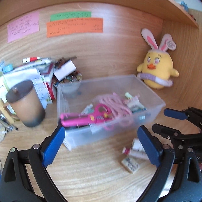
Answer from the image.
**Question:** Is the camera more than 500 millimeters away from the small tag near [170, 45]? Reply YES or NO.
**Answer:** NO

**Question:** Which of the two, the point at [81, 92] or the brown lidded cup near [25, 102], is further from the camera?
**Answer:** The point at [81, 92]

**Question:** What distance separates the small tag near [170, 45] from the brown lidded cup near [25, 102] (millimeters)?
**Answer:** Around 568 millimeters

**Question:** How far is the small white bottle near [137, 145] to the point at [64, 169] (millimeters)?
**Answer:** Around 168 millimeters

**Question:** I want to know how far the small white bottle near [137, 145] is from the camera. Report lengths in millimeters.
**Answer:** Around 181 millimeters

**Question:** Between the point at [142, 54] and the point at [167, 123], which is nearer the lens?
**Answer:** The point at [167, 123]

**Question:** How far does the camera sit from the point at [64, 54] (millimeters)?
**Answer:** Around 316 millimeters

**Question:** Which sits in front relative to the camera, the point at [64, 169] or the point at [172, 89]?
**Answer:** The point at [64, 169]

